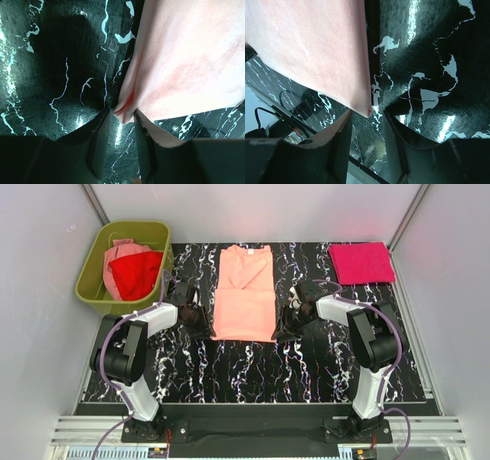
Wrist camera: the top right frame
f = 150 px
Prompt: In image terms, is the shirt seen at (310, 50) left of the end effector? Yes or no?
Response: Yes.

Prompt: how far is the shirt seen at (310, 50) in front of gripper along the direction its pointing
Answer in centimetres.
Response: 2.6 cm.

